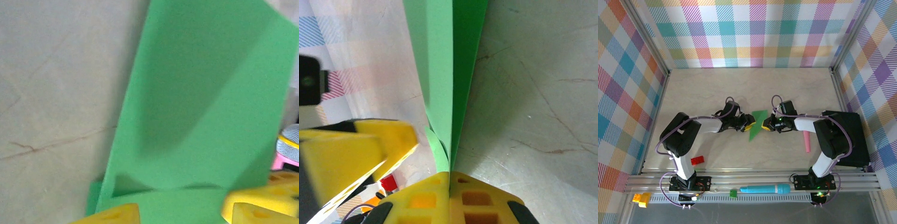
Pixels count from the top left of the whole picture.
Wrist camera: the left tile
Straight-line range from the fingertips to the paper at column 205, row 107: 2.0 in.
